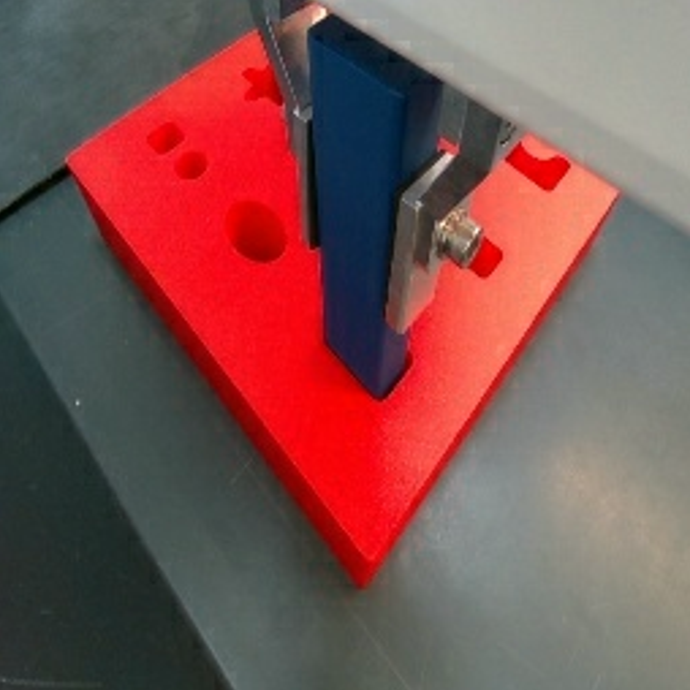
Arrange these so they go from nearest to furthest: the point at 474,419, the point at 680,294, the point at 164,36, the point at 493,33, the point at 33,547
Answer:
the point at 493,33, the point at 33,547, the point at 474,419, the point at 680,294, the point at 164,36

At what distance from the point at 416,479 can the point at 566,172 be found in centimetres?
16.5

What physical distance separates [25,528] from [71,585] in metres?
0.02

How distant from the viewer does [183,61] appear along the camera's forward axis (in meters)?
0.33

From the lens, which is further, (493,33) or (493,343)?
(493,343)

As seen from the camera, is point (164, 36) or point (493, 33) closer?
point (493, 33)

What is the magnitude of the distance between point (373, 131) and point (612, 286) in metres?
0.23

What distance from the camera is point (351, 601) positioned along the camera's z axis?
189 millimetres

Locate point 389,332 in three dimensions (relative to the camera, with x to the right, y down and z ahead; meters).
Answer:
(0.016, -0.003, 0.155)

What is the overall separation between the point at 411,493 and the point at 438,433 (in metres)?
0.02

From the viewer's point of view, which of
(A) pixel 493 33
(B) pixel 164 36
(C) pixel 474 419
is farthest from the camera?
(B) pixel 164 36

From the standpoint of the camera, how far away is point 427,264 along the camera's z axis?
12.3 cm

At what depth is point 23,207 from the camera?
0.28 metres

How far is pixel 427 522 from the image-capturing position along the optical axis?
204mm

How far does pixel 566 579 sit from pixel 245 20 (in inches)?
14.64

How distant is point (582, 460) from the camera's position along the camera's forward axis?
0.720ft

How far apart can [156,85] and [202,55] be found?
0.139 feet

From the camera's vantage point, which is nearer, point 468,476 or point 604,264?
point 468,476

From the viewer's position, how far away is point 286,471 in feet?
0.60

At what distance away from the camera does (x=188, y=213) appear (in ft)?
0.71

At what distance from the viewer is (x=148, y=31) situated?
310mm

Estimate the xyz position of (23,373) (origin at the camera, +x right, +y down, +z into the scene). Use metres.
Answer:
(-0.166, 0.011, 0.214)

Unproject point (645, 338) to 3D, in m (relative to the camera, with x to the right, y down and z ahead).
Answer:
(0.177, -0.003, 0.251)
